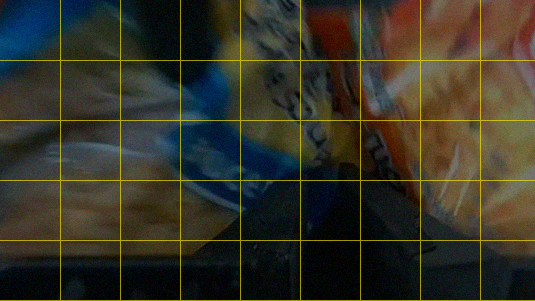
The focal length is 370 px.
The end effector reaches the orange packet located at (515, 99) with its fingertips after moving 1.9 inches right, 1.0 inches up and 0.2 inches back.
